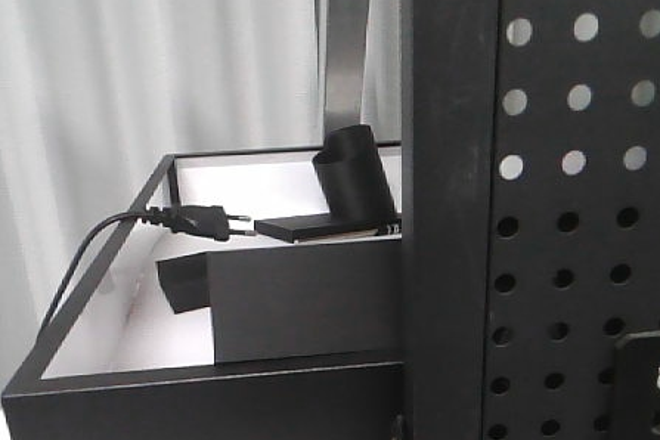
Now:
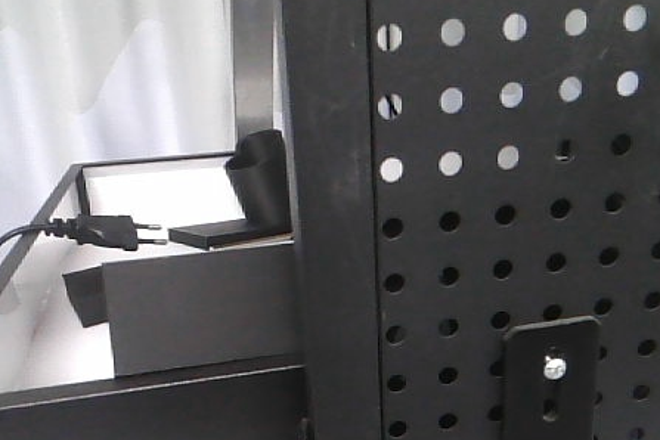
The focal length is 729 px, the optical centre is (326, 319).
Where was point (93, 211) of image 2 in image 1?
[184, 201]
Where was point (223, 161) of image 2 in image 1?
[311, 155]
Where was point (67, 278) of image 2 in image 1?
[160, 264]
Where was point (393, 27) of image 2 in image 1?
[524, 21]
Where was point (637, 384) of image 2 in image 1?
out of view
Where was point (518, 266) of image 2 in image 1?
[638, 271]
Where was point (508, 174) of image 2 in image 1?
[634, 176]
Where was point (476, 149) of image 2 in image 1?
[601, 149]
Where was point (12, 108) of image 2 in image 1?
[108, 99]
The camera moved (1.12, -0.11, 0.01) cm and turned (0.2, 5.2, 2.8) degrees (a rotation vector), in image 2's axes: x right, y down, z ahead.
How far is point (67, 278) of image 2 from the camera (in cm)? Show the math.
In image 1: (160, 264)
Lens distortion: small
Without the rotation = (160, 264) rotated by (-0.2, -5.2, -2.8) degrees = (86, 275)
Parallax in x = 86 - 67 = 19 px
Pixels from centre = 86 - 326 = -240 px
Depth = (focal length * move right - pixels from centre * move ahead) / parallax = (729 * 1.12 - (-240) * 0.01) / 19 = (816.48 - (-2.4)) / 19 = 818.88 / 19 = 43.1 cm
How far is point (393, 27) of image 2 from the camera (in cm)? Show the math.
In image 1: (524, 21)
Lens distortion: small
Without the rotation = (524, 21) rotated by (-0.2, -5.2, -2.8) degrees = (440, 22)
Parallax in x = 440 - 393 = 47 px
Pixels from centre = 440 - 326 = 114 px
Depth = (focal length * move right - pixels from centre * move ahead) / parallax = (729 * 1.12 - 114 * 0.01) / 47 = (816.48 - 1.14) / 47 = 815.34 / 47 = 17.3 cm
